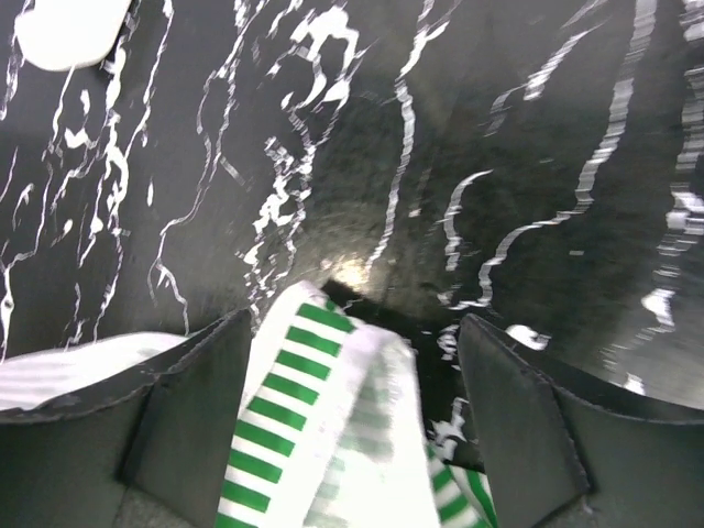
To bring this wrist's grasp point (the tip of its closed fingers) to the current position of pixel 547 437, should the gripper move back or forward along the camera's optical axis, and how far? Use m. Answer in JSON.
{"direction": "back", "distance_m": 0.069}

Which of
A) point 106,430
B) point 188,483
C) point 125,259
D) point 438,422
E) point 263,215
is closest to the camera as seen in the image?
point 106,430

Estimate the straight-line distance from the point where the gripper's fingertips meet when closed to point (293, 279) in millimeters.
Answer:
50

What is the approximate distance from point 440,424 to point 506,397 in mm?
73

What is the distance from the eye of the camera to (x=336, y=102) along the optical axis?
0.183 m

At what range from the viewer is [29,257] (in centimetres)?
24.3

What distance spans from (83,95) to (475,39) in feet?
0.672

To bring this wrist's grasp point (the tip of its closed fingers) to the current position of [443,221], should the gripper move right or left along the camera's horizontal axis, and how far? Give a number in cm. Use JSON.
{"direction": "right", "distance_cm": 3.6}

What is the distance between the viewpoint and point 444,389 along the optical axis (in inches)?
6.61

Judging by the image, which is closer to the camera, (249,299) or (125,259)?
(249,299)

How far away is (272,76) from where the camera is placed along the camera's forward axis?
193 millimetres

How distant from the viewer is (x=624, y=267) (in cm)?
14.8

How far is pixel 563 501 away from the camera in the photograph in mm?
74

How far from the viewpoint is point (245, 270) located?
0.646 ft

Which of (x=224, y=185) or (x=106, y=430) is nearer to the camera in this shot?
(x=106, y=430)

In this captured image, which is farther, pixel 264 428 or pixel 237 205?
pixel 237 205

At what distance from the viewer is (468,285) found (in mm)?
165

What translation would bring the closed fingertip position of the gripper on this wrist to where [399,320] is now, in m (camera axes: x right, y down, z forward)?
(0.019, 0.002, 0.024)

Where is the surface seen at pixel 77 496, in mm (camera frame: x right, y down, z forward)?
(-40, 32, 61)

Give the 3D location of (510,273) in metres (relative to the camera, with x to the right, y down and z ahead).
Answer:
(0.058, 0.002, 0.160)

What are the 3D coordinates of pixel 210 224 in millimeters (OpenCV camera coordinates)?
(-69, -21, 203)

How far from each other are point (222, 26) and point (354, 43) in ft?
0.225

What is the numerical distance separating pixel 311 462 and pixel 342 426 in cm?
1.6

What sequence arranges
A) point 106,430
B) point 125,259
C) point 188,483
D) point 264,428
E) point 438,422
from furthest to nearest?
point 125,259
point 438,422
point 264,428
point 188,483
point 106,430

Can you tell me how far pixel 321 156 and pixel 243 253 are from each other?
5.6cm

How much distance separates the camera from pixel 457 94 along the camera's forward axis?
167mm

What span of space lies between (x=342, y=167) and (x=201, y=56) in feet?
0.307
